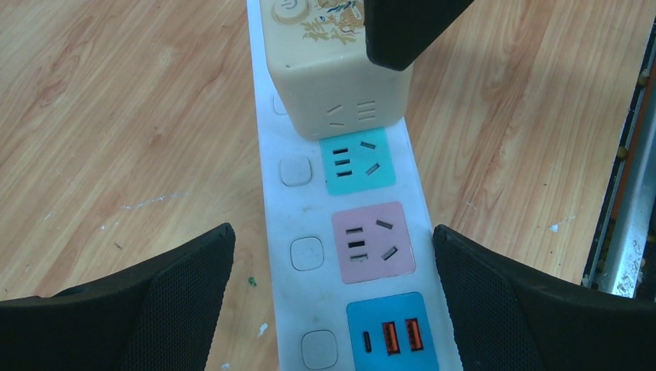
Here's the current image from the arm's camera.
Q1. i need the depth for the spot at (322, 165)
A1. 16.8 centimeters

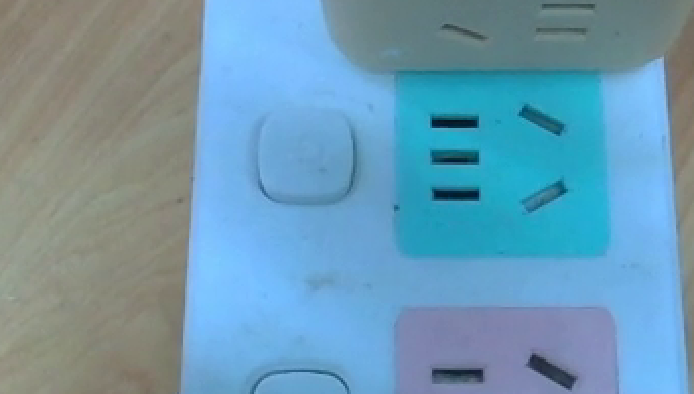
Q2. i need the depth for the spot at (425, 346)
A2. 12.7 centimeters

